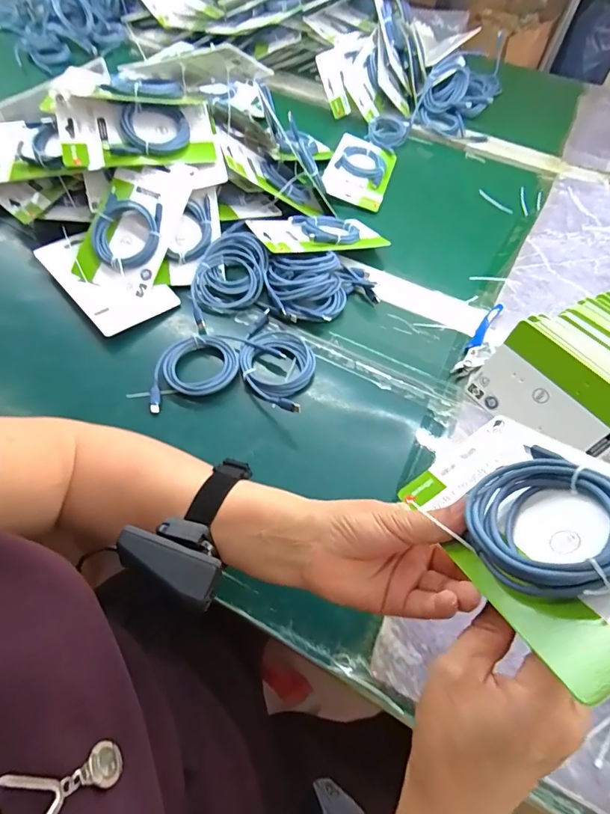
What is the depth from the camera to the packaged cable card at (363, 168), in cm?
71.1
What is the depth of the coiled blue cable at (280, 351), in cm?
48.4
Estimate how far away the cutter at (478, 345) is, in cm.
52.5
